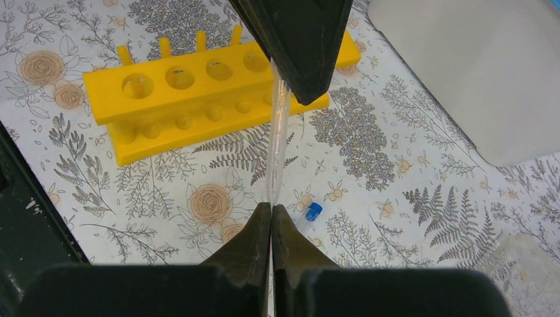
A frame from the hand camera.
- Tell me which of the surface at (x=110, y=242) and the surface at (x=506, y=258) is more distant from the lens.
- The surface at (x=506, y=258) is deeper.
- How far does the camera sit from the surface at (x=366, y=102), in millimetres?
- The depth is 402mm.
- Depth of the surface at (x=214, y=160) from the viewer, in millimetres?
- It's 331mm away.
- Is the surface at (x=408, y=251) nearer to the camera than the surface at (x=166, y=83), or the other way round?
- That would be the surface at (x=166, y=83).
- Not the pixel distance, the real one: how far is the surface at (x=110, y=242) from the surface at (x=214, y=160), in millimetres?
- Estimated: 121mm.
